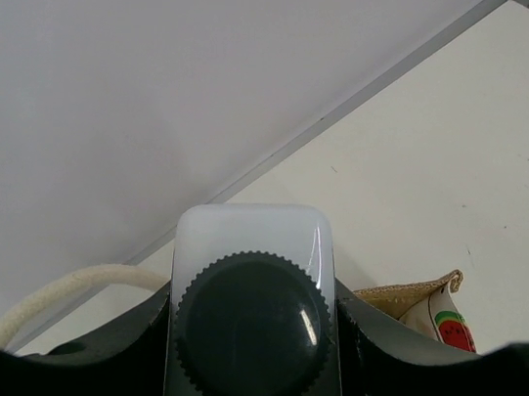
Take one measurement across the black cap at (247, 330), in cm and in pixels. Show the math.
Real size ≈ 3.5 cm
Endpoints: (176, 323), (329, 340)
Size in the image = √((329 - 176)² + (340 - 323)²) = 154 px
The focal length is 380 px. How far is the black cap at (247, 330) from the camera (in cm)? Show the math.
Distance from the camera = focal length × real size / size in the image = 380 × 3.5 / 154 = 8.6 cm
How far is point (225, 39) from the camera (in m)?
0.300
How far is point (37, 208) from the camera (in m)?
0.303
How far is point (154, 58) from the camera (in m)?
0.272
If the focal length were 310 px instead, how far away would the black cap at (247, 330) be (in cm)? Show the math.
Distance from the camera = focal length × real size / size in the image = 310 × 3.5 / 154 = 7.0 cm
